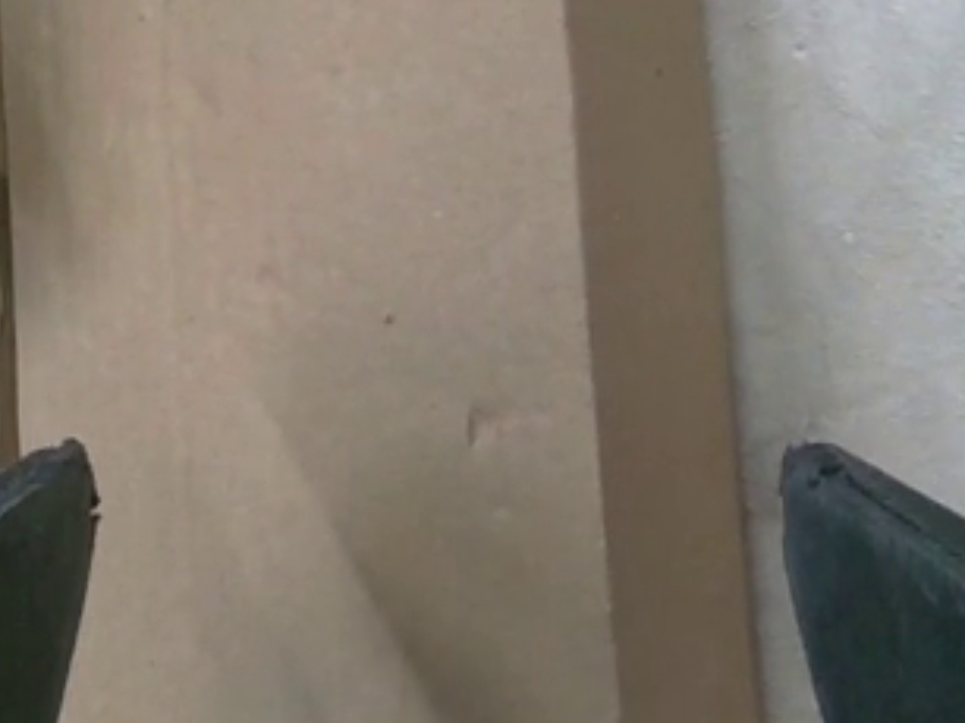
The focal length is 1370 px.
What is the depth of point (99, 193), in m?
0.188
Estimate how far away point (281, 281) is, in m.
0.173
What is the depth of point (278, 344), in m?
0.173
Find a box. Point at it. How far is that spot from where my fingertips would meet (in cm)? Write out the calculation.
Where the fingertips would meet: at (438, 443), depth ≈ 14.8 cm
Box: at (350, 136), depth ≈ 17.0 cm
Ahead = object depth - fingertip depth = 17.0 - 14.8 = 2.2 cm
Right of the fingertips ≈ -1.1 cm
Down from the fingertips ≈ -3.4 cm
Distance = sqrt(ahead^2 + right^2 + down^2) = sqrt(2.2^2 + (-1.1)^2 + (-3.4)^2) = 4.2 cm
